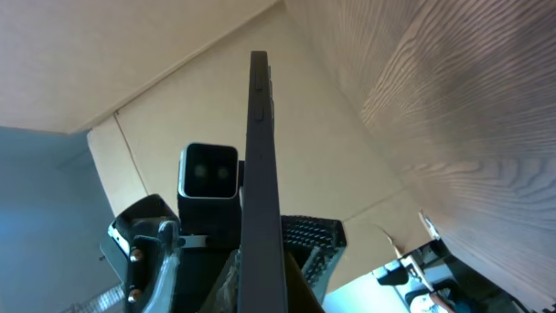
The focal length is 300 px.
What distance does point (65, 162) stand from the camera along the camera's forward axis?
200.2 centimetres

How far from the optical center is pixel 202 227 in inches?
8.60

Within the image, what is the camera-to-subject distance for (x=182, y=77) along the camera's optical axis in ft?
2.94

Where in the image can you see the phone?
(259, 195)

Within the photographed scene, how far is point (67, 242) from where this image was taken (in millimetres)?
1834

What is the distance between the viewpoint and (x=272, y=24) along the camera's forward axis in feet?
2.85

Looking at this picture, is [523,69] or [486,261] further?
[486,261]

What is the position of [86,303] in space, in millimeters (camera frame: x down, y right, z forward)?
(911, -1188, 1791)

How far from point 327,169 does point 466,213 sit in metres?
0.39

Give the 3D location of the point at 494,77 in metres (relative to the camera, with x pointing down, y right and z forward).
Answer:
(-0.063, 0.171, 0.237)

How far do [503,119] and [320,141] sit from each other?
576 mm

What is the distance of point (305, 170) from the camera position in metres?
0.83

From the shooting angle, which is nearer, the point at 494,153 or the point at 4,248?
the point at 494,153

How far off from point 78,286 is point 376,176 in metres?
1.97

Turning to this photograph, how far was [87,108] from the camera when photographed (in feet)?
2.69

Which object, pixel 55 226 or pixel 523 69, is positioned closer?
pixel 523 69

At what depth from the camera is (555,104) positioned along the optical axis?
20.0 centimetres

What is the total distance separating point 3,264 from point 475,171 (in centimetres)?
221.8
